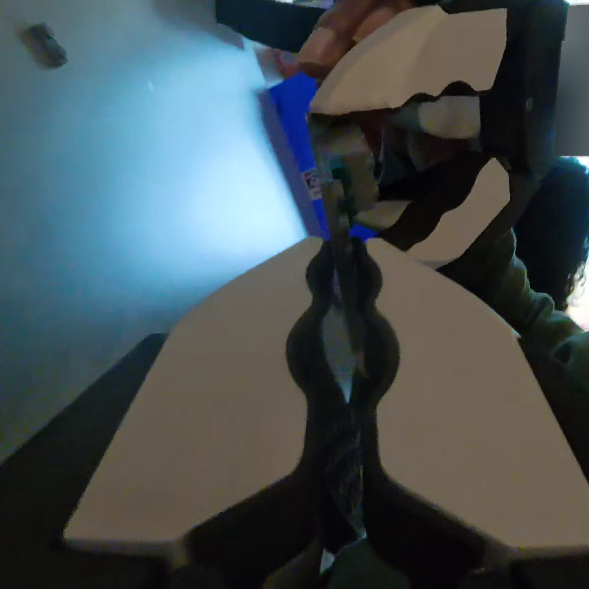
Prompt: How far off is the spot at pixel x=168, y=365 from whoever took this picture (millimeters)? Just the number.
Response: 90

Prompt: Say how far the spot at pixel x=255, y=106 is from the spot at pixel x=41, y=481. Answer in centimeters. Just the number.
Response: 52.4

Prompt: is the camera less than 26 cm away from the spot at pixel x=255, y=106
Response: no

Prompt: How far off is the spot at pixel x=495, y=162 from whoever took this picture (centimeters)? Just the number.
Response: 21.3

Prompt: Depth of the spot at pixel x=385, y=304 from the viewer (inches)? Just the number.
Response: 4.0

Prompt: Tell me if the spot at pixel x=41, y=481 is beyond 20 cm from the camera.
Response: no

